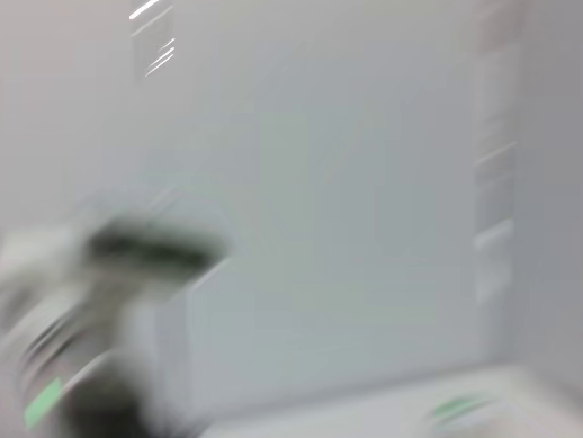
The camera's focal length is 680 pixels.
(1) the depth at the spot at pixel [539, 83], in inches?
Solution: ~27 in
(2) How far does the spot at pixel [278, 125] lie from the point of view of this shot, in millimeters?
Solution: ~805 mm
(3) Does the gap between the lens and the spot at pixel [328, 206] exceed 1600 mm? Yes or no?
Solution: no
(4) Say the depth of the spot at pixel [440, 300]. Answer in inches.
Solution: ~35 in
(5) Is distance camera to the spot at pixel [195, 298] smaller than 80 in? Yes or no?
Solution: yes
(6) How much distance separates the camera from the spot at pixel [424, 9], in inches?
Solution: ~33 in
